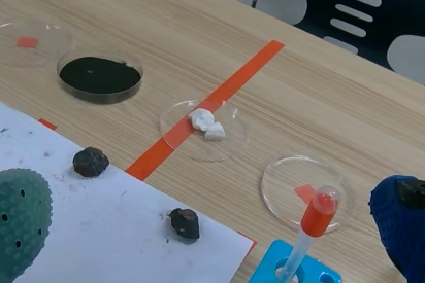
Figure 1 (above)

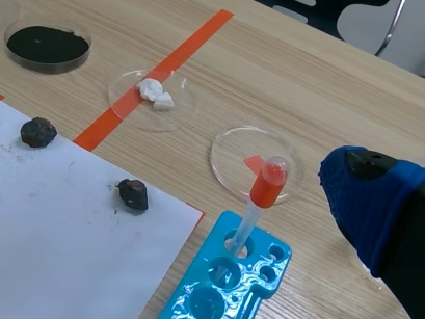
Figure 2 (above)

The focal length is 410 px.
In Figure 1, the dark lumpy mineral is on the left.
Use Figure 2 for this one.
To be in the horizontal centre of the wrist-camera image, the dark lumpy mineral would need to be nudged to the right.
